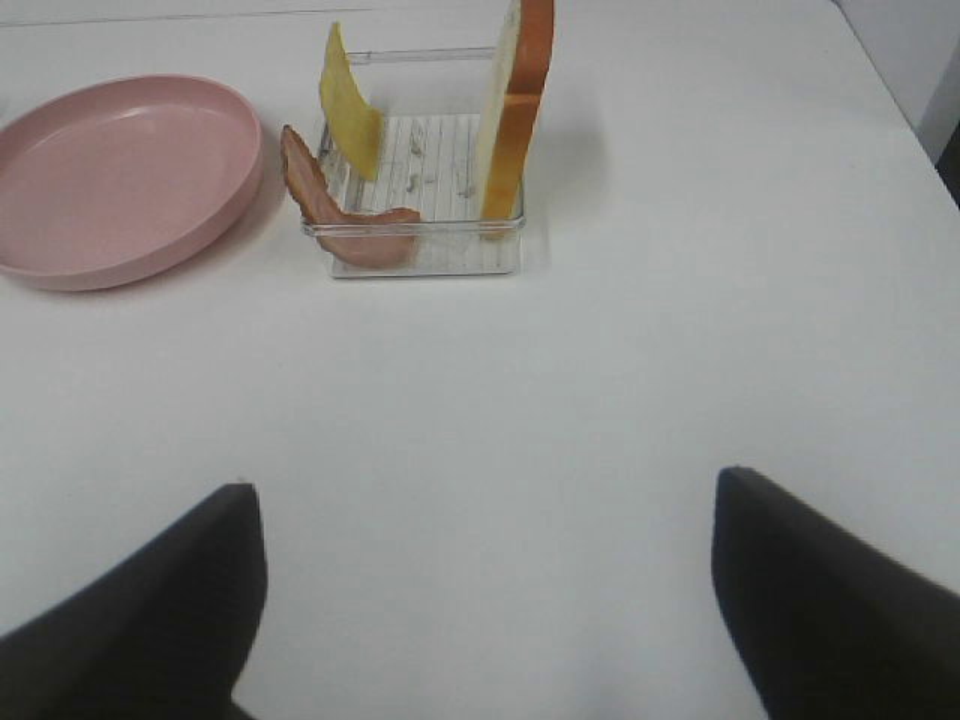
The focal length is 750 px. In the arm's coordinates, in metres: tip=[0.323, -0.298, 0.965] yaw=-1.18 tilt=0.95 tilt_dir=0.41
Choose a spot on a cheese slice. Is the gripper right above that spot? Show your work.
Cheese slice: pixel (521, 60)
Spot straight below the gripper: (481, 717)
Error right in the image ~ 0.023 m
Error up in the image ~ 0.308 m
Image right, in the arm's axes = (cos(yaw), sin(yaw)) = (cos(-1.18), sin(-1.18)) = (0.381, -0.925)
Image up, in the arm's axes = (-sin(yaw), cos(yaw)) = (0.925, 0.381)
Move = error right * image right + error up * image up = 0.023 * (0.381, -0.925) + 0.308 * (0.925, 0.381) = (0.294, 0.096) m
Target = tip + move = (0.323, -0.298) + (0.294, 0.096) = (0.617, -0.202) m
Distance to move = sqrt(0.294**2 + 0.096**2) = 0.309 m
Lined up (within 0.02 m)? 0.309 >= 0.02, so no
